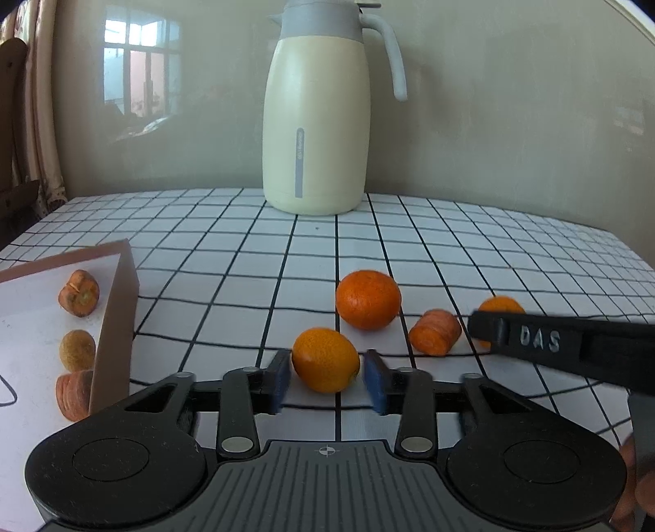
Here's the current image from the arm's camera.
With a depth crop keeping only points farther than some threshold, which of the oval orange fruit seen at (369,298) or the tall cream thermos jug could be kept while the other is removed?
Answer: the tall cream thermos jug
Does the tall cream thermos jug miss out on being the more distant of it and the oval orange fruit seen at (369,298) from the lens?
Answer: no
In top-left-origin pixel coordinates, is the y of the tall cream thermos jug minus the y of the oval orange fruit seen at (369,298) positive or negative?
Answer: negative
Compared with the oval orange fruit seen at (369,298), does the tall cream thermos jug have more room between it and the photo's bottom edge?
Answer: yes
